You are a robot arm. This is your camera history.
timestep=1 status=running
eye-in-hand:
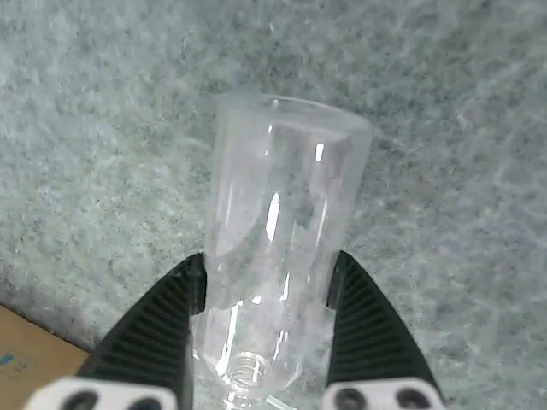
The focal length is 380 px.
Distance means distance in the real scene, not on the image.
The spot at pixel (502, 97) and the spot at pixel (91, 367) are 144mm apart.
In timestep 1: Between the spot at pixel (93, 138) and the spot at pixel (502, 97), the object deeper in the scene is the spot at pixel (93, 138).
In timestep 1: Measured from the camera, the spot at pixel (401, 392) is 77mm away.
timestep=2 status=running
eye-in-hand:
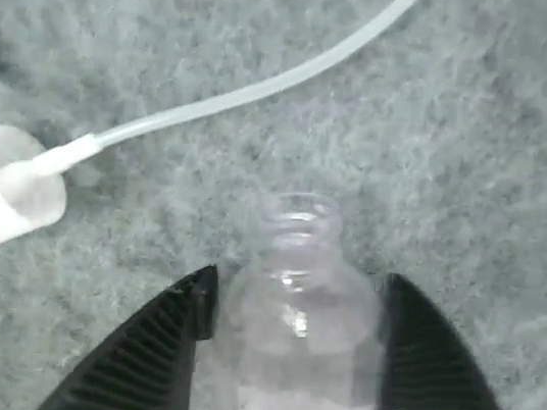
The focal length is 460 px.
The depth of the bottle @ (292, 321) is 122mm.
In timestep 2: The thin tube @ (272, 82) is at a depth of 110mm.
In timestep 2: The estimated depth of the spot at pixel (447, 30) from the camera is 109mm.
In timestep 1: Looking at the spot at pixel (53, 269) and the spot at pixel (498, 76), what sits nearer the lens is the spot at pixel (498, 76).
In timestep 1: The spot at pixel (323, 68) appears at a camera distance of 147mm.
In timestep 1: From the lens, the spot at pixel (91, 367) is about 80mm away.
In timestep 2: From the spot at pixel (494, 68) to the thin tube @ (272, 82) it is 54mm.
